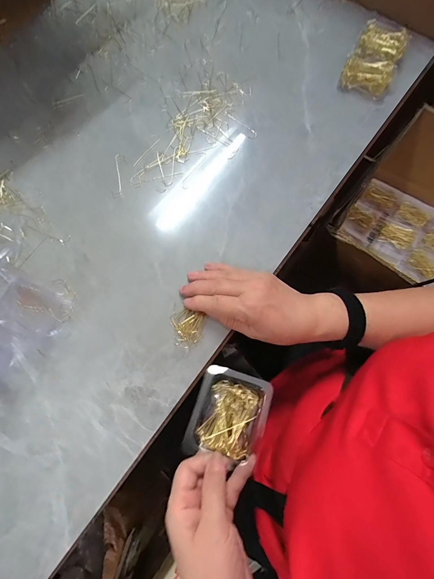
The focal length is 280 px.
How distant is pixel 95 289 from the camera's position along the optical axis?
0.340 meters

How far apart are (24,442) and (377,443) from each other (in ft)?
1.095

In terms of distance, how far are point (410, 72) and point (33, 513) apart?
758mm

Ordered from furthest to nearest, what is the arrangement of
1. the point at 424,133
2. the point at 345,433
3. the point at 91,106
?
the point at 424,133
the point at 91,106
the point at 345,433

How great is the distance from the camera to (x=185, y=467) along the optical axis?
0.270 metres

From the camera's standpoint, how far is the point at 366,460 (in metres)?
0.208

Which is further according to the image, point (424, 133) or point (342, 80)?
point (424, 133)

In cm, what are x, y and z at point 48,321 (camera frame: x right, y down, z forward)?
(-19.4, 3.7, 32.8)

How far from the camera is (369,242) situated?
2.127 feet

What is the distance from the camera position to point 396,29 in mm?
432

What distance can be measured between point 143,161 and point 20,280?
0.218 m

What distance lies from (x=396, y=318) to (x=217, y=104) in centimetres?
37.8

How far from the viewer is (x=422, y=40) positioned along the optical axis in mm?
449

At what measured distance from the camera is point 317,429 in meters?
0.283

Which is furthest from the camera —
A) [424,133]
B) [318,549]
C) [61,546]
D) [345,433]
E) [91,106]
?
[424,133]

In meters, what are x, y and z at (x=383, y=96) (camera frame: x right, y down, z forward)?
(0.245, -0.284, 0.419)

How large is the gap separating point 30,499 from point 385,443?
1.089 feet

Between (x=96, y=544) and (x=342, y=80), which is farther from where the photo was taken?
(x=96, y=544)

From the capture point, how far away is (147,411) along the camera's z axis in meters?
0.304

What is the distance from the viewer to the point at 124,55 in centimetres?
44.4

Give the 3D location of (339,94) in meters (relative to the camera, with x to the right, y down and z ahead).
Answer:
(0.184, -0.293, 0.429)

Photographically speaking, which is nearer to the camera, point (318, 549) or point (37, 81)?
point (318, 549)

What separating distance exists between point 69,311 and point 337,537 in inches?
12.61
